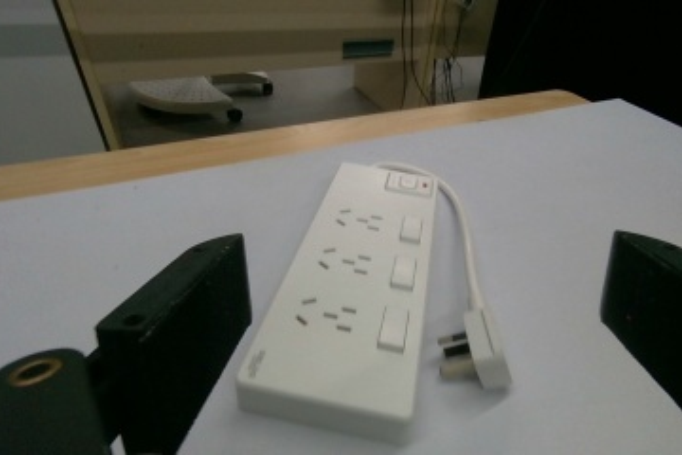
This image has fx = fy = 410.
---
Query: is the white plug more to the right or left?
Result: right
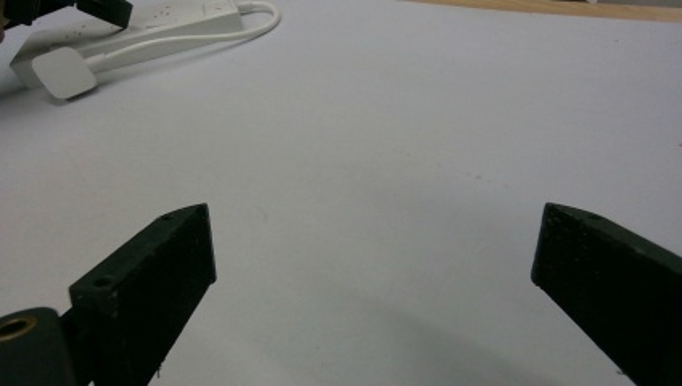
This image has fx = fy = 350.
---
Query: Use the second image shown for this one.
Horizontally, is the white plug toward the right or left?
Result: left
